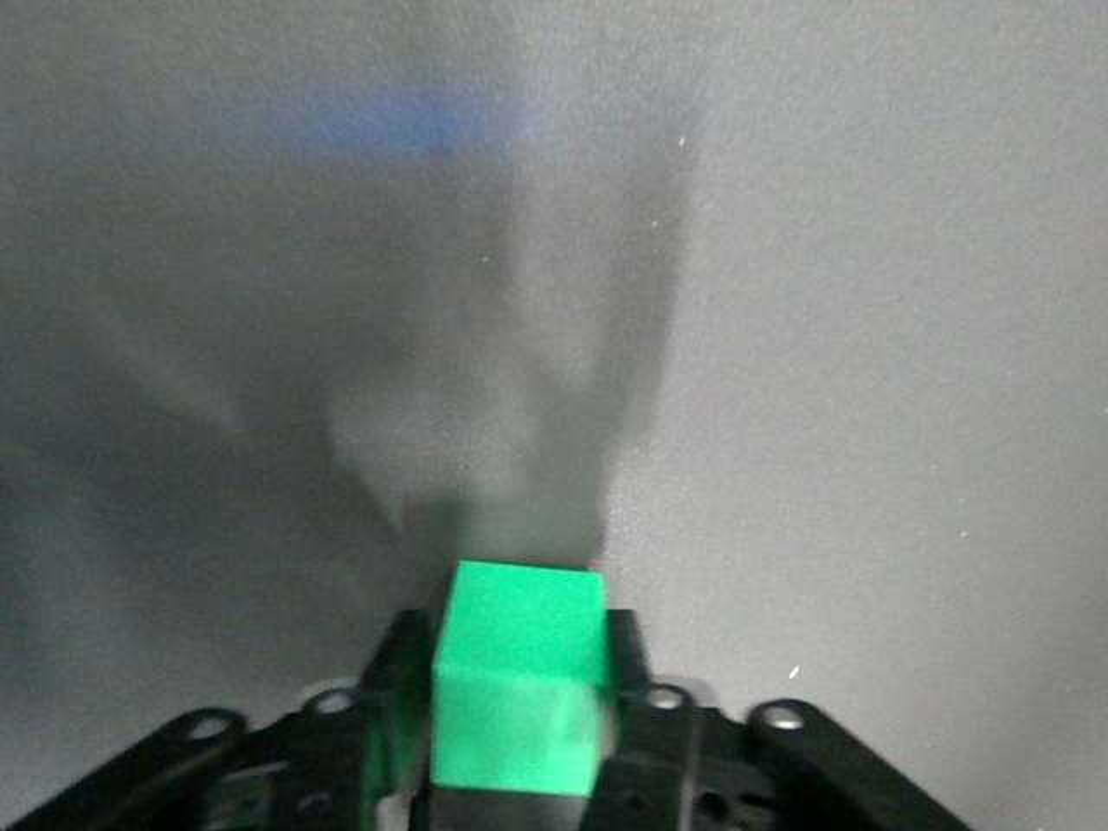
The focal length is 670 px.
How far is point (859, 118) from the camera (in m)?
0.129
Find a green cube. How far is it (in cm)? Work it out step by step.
Position in the image: (521, 658)
Endpoints: (511, 789), (528, 567)
Span in pixels = √((528 − 511)² + (789 − 567)²) = 223 px
Physical span ≈ 4.7 cm
Distance from the camera = focal length × physical span / span in pixels = 670 × 4.7 / 223 = 14.1 cm
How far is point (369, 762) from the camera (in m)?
0.101
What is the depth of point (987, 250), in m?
0.146
